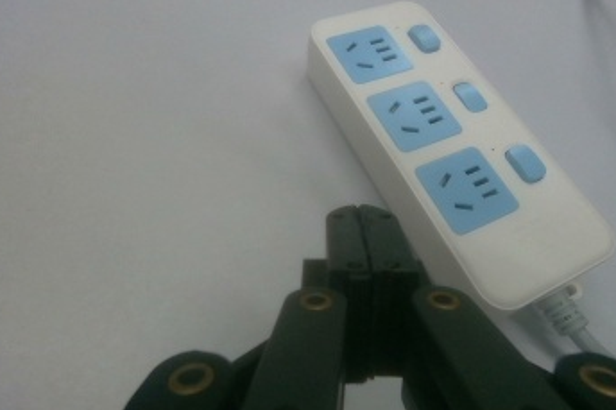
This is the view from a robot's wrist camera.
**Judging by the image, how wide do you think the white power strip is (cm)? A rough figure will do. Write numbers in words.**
seven centimetres

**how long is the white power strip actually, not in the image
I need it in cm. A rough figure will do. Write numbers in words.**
sixteen centimetres

